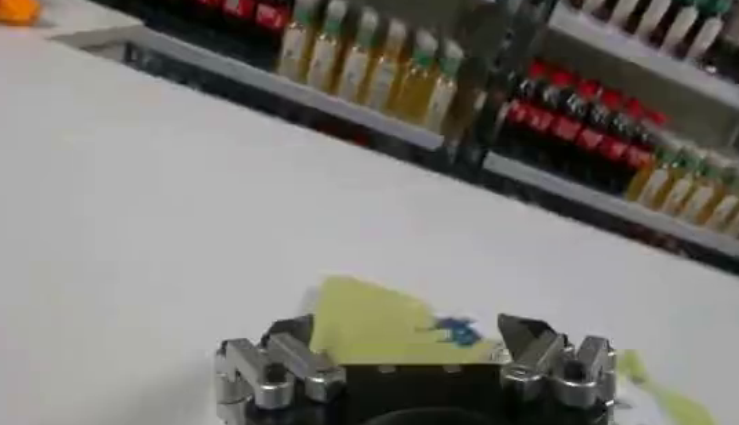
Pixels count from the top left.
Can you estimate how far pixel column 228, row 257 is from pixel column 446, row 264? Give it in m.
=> Straight line: 0.189m.
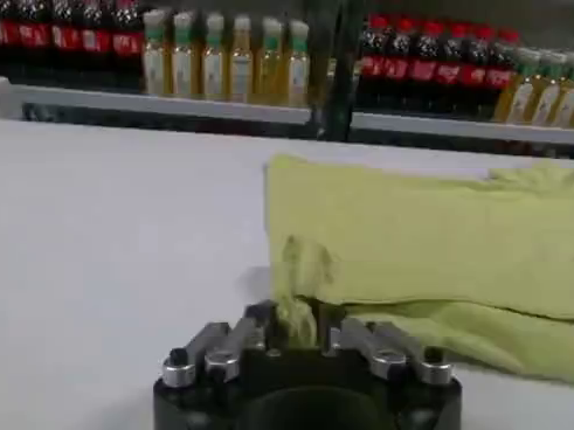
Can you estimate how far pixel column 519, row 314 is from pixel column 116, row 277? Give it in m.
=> Straight line: 0.250m.
